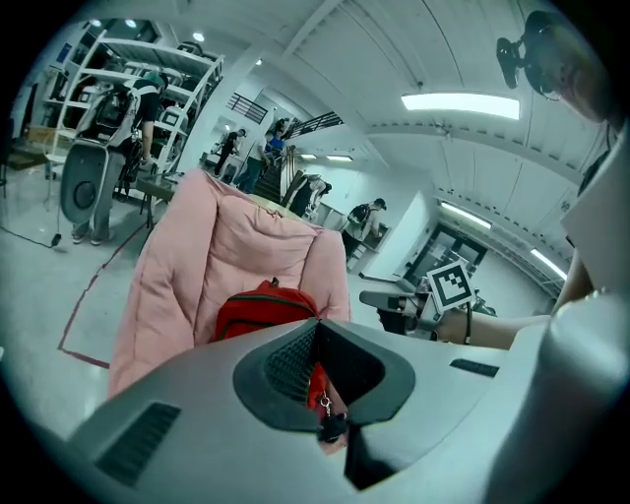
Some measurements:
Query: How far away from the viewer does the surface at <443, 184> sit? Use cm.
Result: It's roughly 268.1 centimeters from the lens.
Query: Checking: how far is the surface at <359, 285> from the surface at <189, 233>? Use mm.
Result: Somewhere around 3059 millimeters.
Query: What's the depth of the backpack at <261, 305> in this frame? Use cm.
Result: The backpack at <261, 305> sits about 36.8 centimeters away.
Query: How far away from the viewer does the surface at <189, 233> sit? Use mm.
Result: Looks like 307 millimeters.
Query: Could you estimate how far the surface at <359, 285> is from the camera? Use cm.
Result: Close to 299.1 centimeters.
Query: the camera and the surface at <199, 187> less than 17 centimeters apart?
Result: no
